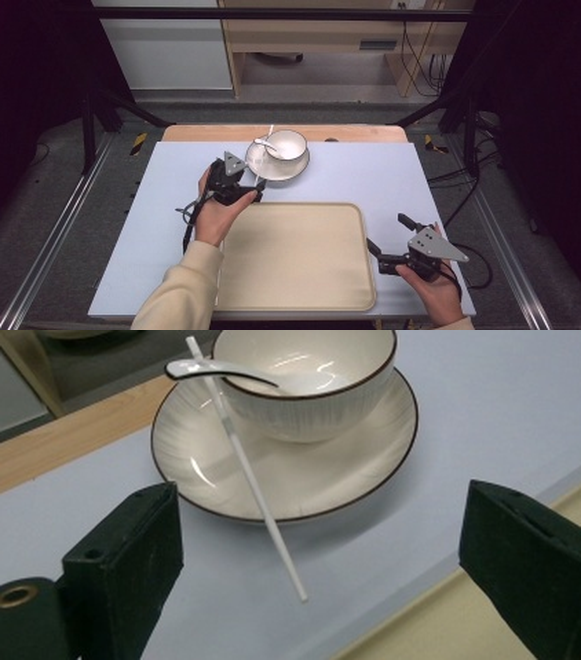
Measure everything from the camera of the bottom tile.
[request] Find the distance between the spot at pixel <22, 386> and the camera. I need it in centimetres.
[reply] 111.1 centimetres
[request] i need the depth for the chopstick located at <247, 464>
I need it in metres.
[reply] 0.218 metres
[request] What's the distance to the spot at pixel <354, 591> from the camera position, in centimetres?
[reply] 20.7 centimetres
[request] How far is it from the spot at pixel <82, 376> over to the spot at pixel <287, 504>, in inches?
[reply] 58.7 inches
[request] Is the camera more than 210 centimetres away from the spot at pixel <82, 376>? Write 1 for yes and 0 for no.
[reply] 0
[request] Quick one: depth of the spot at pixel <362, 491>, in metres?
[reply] 0.219 metres
